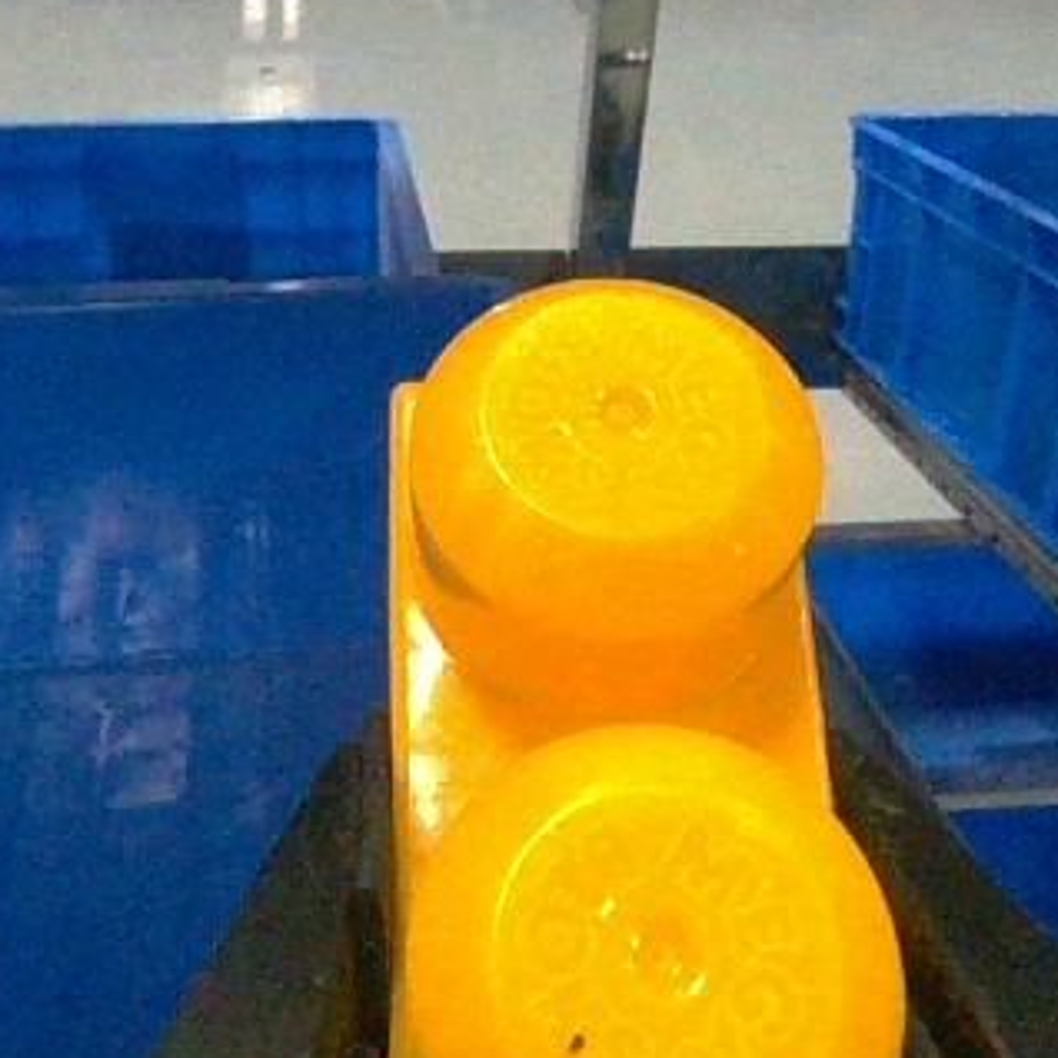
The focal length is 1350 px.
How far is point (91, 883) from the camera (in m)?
0.472
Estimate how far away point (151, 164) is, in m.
0.927
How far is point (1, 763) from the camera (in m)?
0.525
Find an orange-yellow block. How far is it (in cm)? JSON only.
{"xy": [647, 1003], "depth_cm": 6.4}
